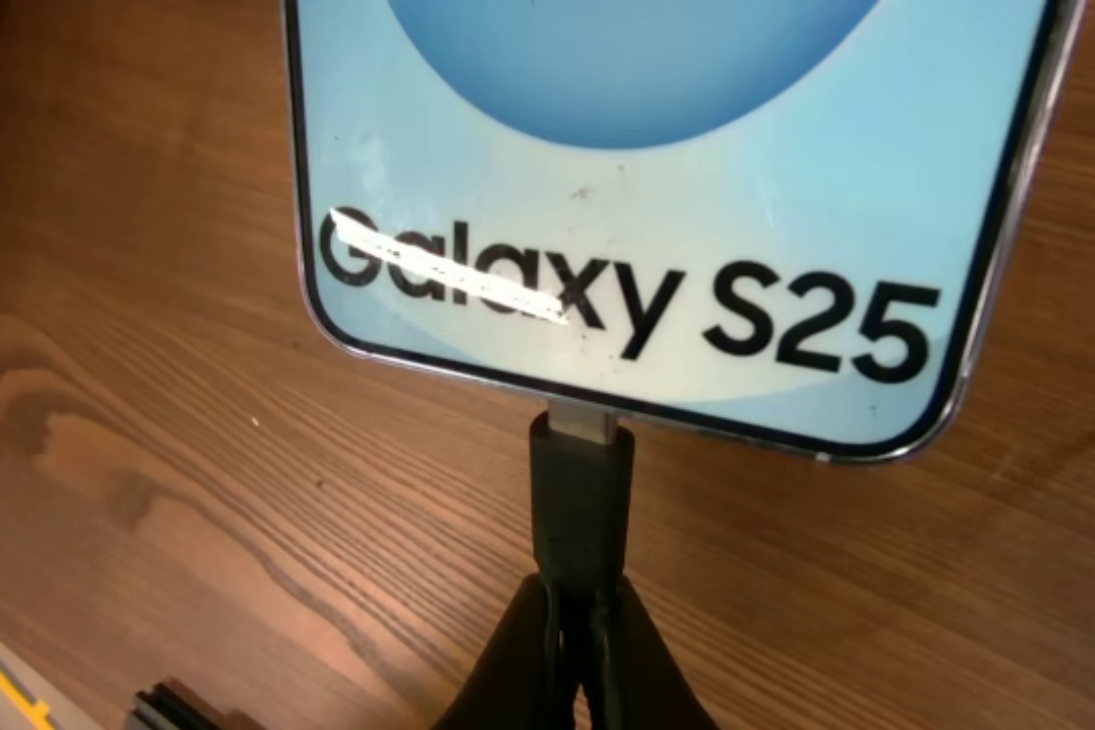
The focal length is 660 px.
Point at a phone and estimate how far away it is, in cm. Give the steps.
Location: (658, 203)
Edges: (301, 231), (1012, 231)
Span in pixels = 1012 - 301 = 711 px
Real span ~ 7.2 cm
Depth = focal length * real span / span in pixels = 660 * 7.2 / 711 = 6.7 cm
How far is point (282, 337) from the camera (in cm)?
44.4
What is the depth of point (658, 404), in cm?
6.8
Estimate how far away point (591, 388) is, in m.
0.070
